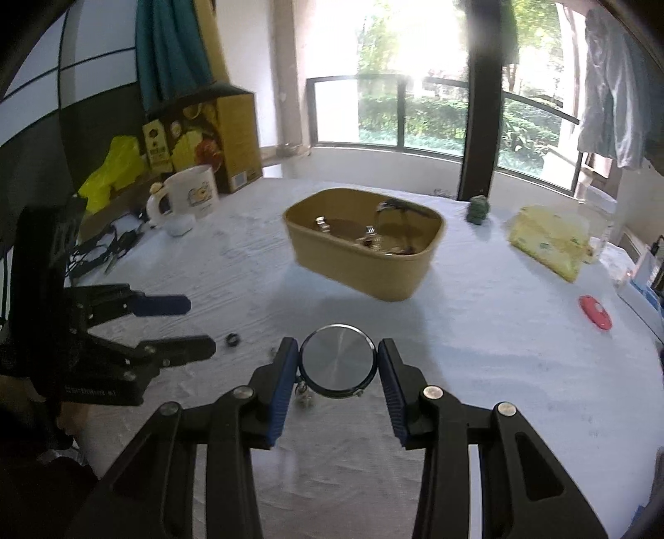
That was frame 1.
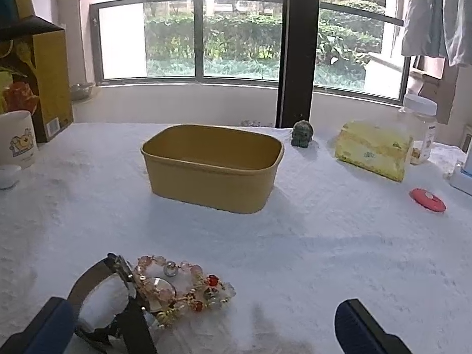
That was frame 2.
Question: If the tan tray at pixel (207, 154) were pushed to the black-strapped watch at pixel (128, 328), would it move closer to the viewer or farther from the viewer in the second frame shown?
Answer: closer

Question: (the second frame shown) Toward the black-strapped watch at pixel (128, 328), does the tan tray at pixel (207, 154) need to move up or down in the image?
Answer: down

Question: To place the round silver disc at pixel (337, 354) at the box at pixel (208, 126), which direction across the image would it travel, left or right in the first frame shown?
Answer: left

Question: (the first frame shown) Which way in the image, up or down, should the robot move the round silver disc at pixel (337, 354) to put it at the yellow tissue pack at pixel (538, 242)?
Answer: up

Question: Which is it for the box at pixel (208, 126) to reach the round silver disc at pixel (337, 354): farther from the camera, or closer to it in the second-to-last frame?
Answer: closer

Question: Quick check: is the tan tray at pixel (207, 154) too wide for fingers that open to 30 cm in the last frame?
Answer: Nope

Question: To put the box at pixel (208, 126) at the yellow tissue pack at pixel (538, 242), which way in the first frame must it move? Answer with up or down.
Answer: down

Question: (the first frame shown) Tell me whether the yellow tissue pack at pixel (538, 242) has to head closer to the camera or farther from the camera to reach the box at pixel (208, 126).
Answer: farther

